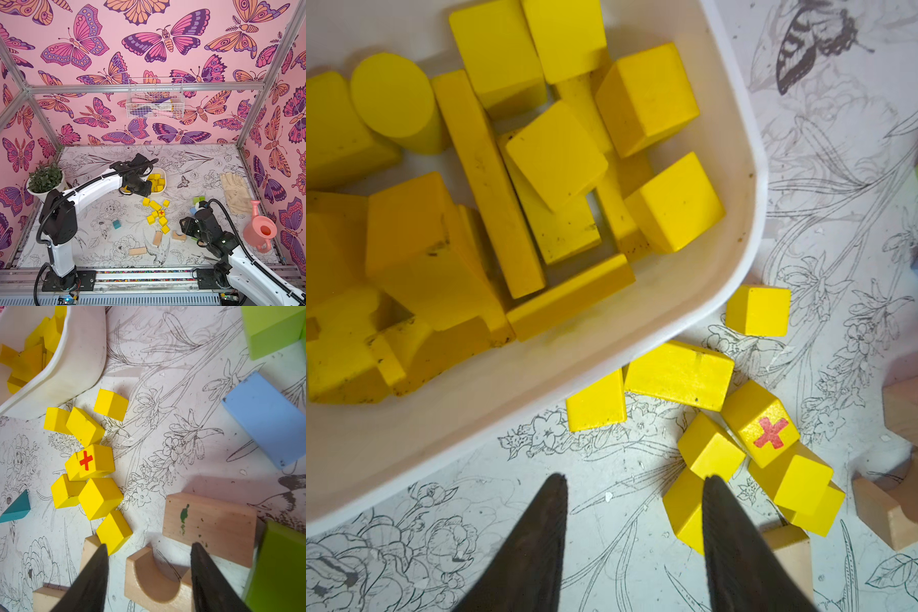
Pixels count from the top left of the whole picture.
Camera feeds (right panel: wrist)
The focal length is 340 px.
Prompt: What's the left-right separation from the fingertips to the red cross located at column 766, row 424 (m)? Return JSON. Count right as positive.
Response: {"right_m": 0.072}

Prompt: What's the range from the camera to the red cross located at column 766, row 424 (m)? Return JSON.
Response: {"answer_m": 0.190}

